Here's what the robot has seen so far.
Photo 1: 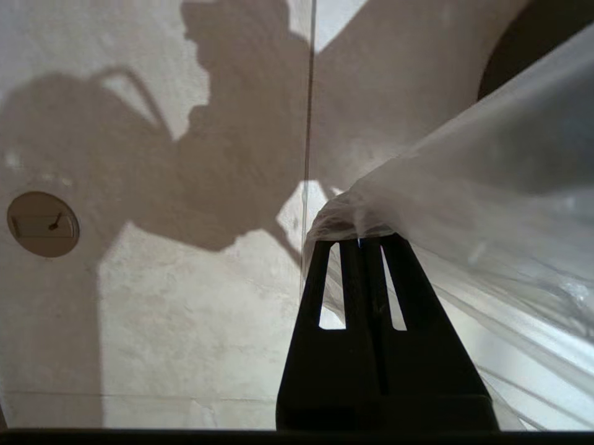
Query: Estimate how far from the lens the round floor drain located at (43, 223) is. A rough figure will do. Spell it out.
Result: Thirty-five centimetres.
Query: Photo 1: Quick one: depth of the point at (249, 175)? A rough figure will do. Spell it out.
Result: Thirty-three centimetres.
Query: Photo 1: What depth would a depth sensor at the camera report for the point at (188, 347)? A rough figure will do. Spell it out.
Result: Thirty-nine centimetres.
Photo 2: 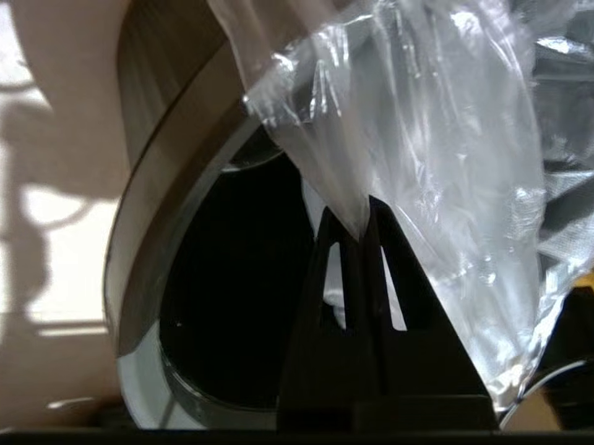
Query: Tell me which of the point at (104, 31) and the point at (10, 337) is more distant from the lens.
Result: The point at (10, 337).
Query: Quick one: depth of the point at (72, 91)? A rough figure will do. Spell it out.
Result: Thirty-three centimetres.
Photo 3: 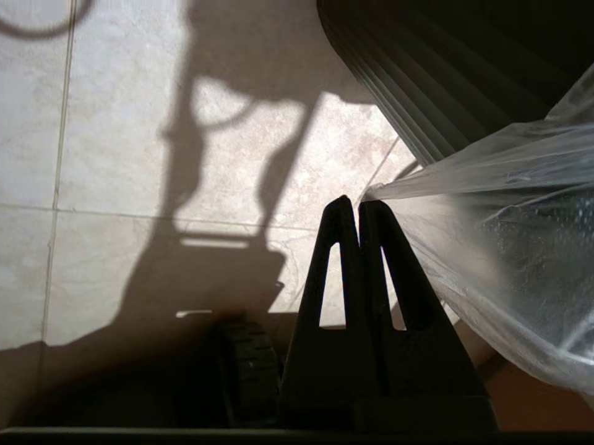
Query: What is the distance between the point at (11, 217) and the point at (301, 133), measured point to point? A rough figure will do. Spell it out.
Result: Twenty-six centimetres.
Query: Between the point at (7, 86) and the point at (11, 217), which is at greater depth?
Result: The point at (11, 217).
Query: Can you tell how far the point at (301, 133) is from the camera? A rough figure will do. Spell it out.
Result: Thirty-nine centimetres.
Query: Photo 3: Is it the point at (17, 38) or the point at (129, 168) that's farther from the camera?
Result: The point at (129, 168).
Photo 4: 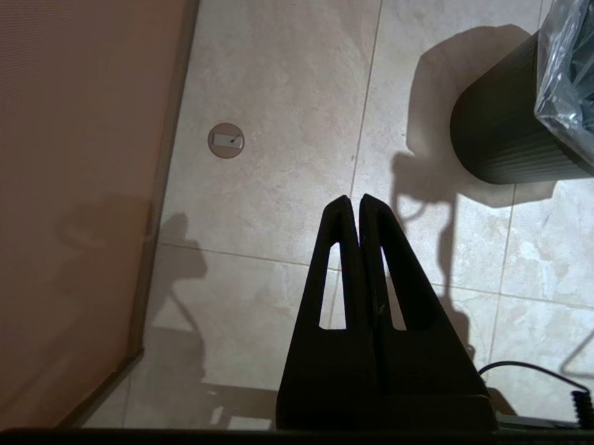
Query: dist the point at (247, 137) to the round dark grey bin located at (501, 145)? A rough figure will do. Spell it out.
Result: Forty centimetres.
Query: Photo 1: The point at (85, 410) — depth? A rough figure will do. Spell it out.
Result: Forty-two centimetres.
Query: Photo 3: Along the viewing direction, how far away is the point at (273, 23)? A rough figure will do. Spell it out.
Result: Thirty-one centimetres.
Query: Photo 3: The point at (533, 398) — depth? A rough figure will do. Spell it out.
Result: One hundred ten centimetres.
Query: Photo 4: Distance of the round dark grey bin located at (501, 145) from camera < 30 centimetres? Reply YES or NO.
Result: NO.
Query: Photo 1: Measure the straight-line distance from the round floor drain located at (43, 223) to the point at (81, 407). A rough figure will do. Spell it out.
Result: Twenty centimetres.
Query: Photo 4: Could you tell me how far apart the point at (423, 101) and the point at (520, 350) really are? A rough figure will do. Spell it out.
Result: Forty-nine centimetres.
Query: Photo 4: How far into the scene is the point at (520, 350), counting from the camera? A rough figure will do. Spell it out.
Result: Seventy-one centimetres.
